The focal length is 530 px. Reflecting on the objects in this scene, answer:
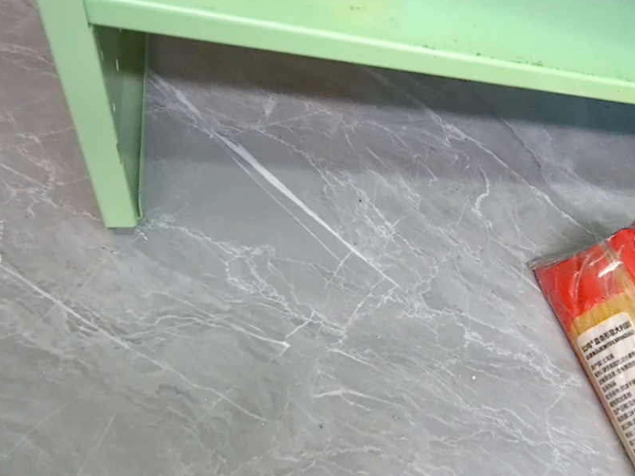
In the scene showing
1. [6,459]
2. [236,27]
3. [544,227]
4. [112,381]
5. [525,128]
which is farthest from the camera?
[525,128]

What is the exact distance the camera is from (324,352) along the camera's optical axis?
276mm

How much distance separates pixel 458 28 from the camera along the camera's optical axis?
0.740 ft

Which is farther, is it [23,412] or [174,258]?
[174,258]

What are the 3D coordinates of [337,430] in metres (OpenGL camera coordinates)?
(0.010, -0.086, -0.254)

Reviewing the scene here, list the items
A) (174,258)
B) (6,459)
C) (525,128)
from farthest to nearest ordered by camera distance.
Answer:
(525,128) > (174,258) > (6,459)

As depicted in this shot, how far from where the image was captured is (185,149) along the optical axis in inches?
13.17

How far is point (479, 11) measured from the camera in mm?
236

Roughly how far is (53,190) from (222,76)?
0.118 metres

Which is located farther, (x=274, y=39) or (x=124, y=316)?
(x=124, y=316)

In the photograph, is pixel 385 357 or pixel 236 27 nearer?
pixel 236 27

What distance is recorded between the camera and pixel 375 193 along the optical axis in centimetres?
33.8

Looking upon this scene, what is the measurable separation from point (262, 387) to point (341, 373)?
0.038m

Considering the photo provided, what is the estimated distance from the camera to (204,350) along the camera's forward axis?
27.0 cm

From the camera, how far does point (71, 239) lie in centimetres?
29.4

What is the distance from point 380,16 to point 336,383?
0.515 ft

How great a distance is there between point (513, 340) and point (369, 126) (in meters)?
0.165

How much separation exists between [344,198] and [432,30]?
0.128m

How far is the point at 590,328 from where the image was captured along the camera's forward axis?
280 millimetres

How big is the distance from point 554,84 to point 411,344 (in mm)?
143

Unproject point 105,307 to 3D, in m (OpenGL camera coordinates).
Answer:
(-0.091, -0.031, -0.277)

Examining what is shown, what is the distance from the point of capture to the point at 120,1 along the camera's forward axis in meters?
0.198

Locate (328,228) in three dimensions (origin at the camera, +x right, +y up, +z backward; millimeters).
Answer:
(9, 4, -318)
